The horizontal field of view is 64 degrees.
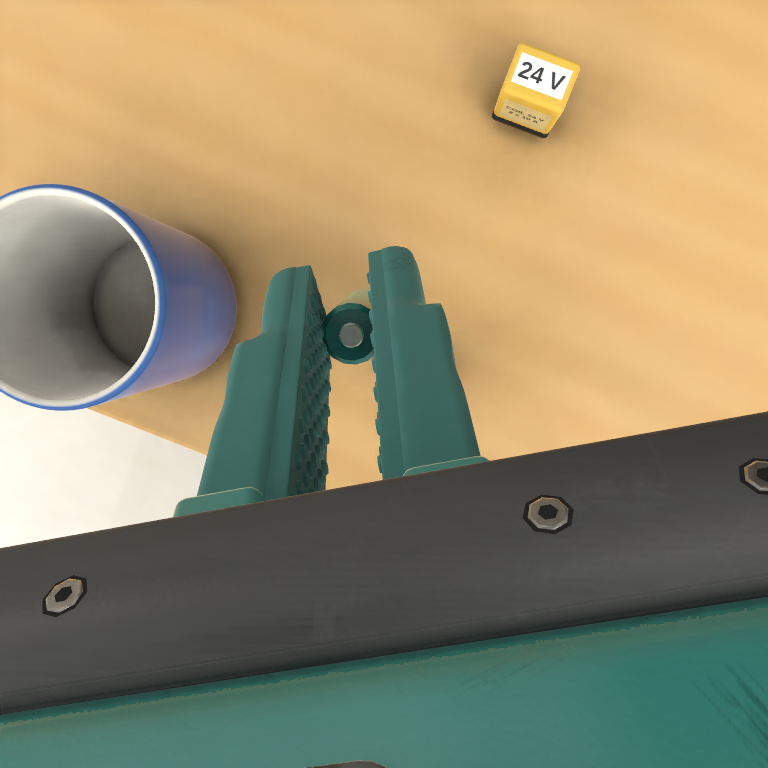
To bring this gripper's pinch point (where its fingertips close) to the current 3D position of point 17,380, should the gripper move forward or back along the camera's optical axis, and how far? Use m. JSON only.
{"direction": "forward", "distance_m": 0.077}

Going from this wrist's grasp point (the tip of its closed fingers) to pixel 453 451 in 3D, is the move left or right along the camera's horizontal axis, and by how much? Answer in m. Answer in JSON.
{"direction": "right", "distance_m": 0.018}

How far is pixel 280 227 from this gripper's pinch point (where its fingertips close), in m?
0.168

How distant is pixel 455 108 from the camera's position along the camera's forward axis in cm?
29.3

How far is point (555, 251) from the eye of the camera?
297 mm

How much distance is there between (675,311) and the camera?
296mm

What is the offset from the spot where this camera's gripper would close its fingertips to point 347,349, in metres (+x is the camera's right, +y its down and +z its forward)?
(0.000, 0.014, -0.010)

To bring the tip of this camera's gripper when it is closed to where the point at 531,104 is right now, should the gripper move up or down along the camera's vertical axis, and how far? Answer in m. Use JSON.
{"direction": "up", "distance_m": 0.093}

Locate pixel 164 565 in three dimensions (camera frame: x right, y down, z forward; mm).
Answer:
(-23, 19, 65)

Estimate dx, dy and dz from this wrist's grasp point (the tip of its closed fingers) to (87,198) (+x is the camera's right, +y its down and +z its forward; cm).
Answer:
(-9.3, -4.2, 6.0)

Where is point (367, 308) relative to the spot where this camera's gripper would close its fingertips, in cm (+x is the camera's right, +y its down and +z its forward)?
(0.5, 0.5, -1.1)

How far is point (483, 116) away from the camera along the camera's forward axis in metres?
0.292

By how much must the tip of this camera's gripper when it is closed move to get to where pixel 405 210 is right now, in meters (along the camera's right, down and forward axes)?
(0.019, -0.062, 0.148)

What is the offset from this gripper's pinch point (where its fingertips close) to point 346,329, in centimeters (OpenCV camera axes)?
(0.0, 1.0, -1.2)

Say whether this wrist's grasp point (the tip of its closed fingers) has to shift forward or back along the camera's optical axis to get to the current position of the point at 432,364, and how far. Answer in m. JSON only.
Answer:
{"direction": "back", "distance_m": 0.047}

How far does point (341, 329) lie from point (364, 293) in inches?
1.26

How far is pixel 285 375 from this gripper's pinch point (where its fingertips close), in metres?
0.046

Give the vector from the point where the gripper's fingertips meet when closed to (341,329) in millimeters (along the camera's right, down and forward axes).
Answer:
(-1, 10, -12)

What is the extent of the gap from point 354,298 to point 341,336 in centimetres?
1.6
